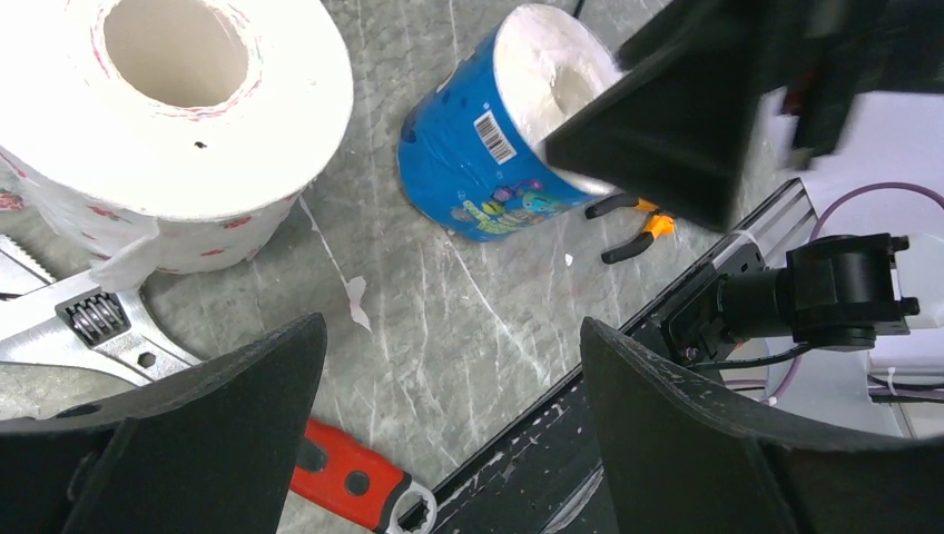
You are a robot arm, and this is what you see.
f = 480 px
The lateral offset of the blue-wrapped paper towel roll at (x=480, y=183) from the gripper fingertips is 0.01m right.
For the fingertips to be even with the blue-wrapped paper towel roll, the arm must advance 0.12m.
Relative to the jaws, the side-to-side position of the red-handled wrench is 0.06m left.
The range from the camera to the red-handled wrench is 0.25m.
